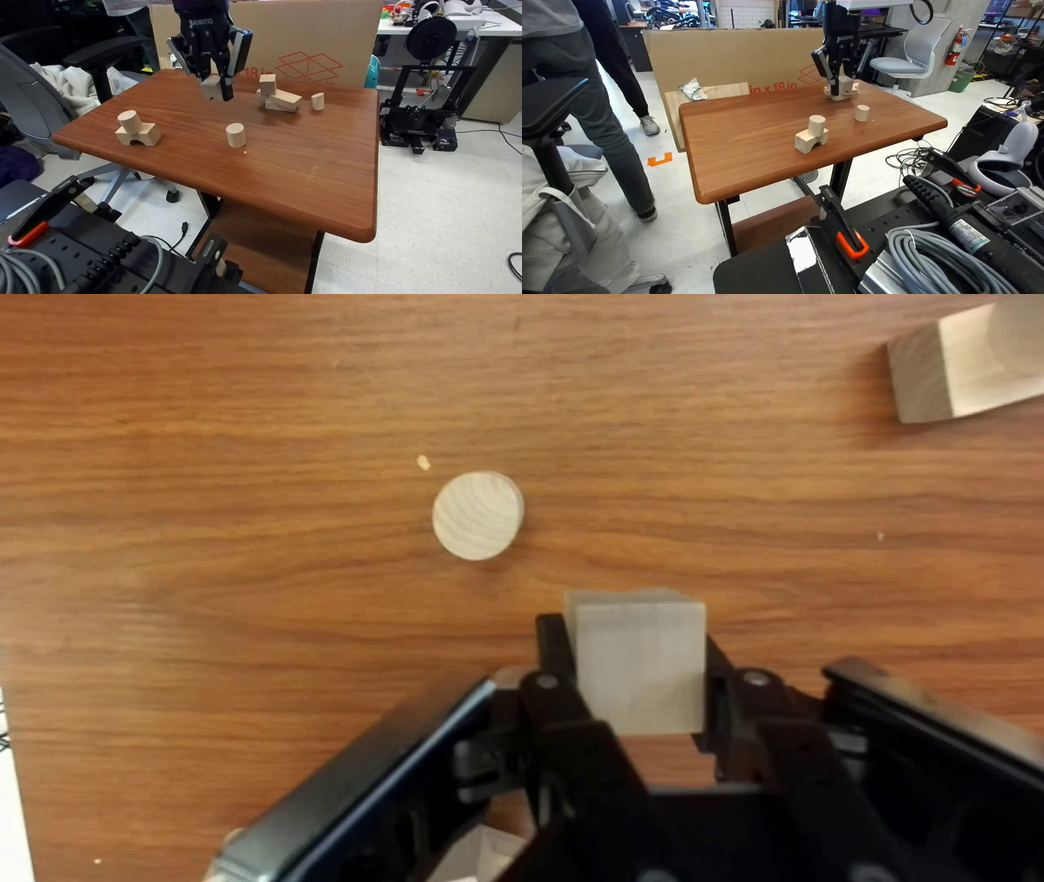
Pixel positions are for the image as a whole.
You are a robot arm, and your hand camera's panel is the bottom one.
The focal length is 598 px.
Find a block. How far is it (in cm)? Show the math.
Location: (641, 667)
Opposite edges: (575, 663), (705, 661)
Size in pixels = √((705 - 575)² + (663 - 661)²) = 130 px
Physical size ≈ 3.1 cm
Depth = focal length × physical size / size in pixels = 598 × 3.1 / 130 = 14.3 cm
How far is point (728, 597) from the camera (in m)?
0.235
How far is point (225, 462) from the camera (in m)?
0.242
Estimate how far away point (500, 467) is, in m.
0.232
